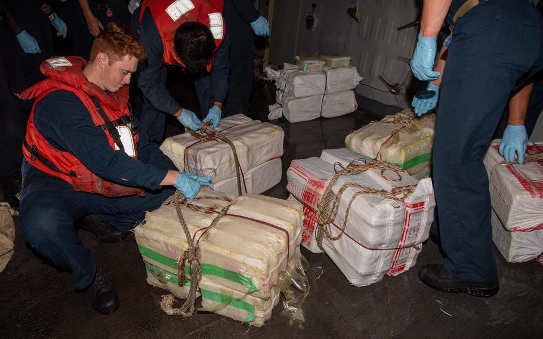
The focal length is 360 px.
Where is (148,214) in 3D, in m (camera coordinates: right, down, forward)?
(-0.62, 0.23, 1.83)

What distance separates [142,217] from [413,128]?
200 cm

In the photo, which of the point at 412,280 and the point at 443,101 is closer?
the point at 443,101

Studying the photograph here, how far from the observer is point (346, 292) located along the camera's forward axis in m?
2.07

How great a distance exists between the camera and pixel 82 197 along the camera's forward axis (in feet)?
6.58

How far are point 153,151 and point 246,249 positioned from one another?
110 centimetres

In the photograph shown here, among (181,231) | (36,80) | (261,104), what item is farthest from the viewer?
(261,104)

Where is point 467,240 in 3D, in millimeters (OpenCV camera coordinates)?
(1014, 366, 1879)

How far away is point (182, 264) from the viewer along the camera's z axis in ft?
5.53

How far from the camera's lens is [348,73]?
4.22 metres

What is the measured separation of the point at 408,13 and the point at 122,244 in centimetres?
377

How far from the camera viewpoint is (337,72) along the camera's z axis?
4148mm

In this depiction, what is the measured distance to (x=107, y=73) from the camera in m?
1.84

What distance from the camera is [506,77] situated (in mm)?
1670

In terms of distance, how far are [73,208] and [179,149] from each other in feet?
2.38

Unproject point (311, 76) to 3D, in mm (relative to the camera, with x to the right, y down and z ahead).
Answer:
(444, -1030, 4004)

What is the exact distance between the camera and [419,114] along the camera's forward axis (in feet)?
8.51

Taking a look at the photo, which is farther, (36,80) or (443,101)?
(36,80)

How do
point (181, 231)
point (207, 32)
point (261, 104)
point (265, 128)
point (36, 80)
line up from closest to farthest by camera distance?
1. point (181, 231)
2. point (207, 32)
3. point (265, 128)
4. point (36, 80)
5. point (261, 104)

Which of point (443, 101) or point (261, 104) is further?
point (261, 104)

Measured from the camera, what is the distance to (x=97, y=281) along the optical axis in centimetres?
195

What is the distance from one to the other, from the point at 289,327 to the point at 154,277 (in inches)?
30.2

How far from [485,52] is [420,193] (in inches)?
28.8
